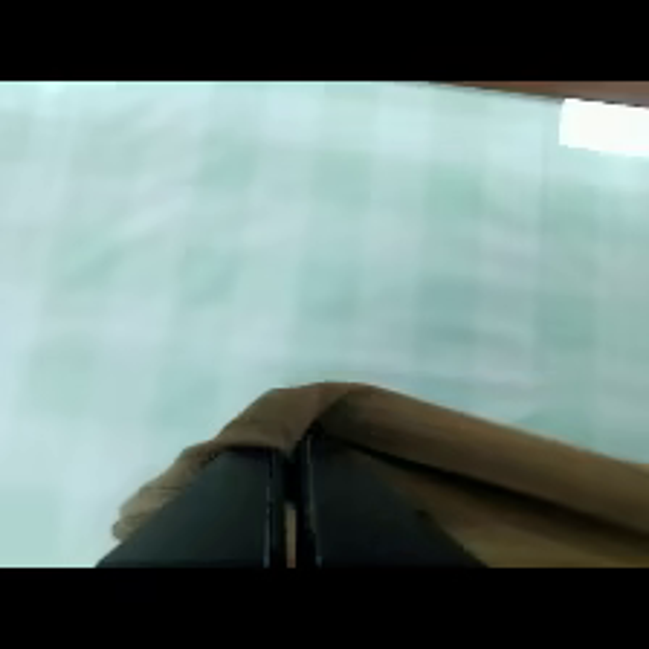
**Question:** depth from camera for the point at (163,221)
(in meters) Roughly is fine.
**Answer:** 0.45 meters

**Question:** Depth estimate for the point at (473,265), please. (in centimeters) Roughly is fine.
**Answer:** 45 centimeters

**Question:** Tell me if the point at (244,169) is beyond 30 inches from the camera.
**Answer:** no

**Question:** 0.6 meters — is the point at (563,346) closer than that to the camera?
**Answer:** yes

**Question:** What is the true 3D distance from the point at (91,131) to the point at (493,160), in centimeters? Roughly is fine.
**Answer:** 27 centimeters

